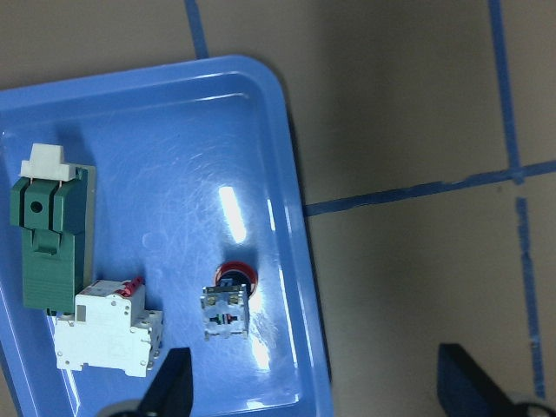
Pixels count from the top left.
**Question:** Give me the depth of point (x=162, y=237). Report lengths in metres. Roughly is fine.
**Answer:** roughly 0.35 m

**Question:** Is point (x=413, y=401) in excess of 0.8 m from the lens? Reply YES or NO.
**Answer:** NO

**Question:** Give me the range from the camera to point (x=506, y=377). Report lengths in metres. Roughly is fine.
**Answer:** roughly 0.37 m

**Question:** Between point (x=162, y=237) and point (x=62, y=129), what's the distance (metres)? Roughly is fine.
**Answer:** roughly 0.12 m

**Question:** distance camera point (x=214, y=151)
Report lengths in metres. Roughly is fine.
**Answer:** roughly 0.33 m

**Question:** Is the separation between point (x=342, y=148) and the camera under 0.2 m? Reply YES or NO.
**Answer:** NO

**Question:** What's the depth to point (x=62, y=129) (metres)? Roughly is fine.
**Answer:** roughly 0.33 m

